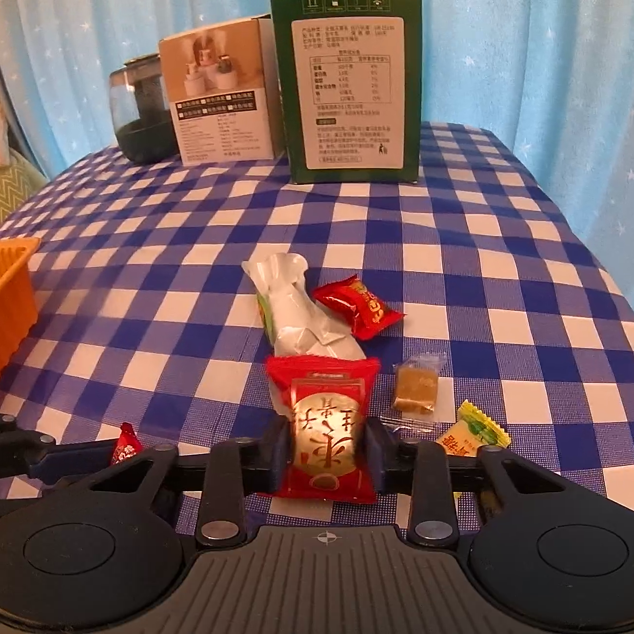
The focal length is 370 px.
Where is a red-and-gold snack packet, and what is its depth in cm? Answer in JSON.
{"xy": [326, 392], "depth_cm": 13.7}
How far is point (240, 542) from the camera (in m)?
0.053
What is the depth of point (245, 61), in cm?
30.8
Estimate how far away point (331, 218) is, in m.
0.286
